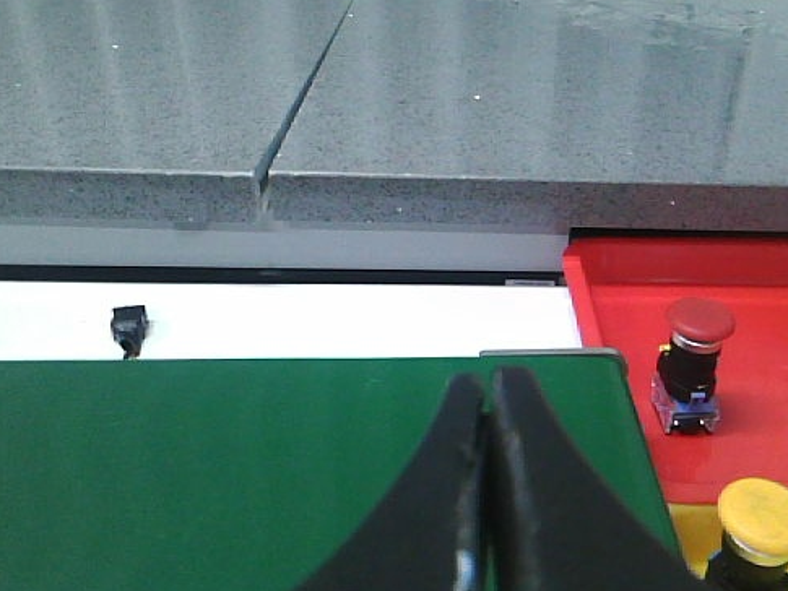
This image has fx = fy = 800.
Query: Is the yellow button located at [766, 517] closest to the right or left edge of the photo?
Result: right
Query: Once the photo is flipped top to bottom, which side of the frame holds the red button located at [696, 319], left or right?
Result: right
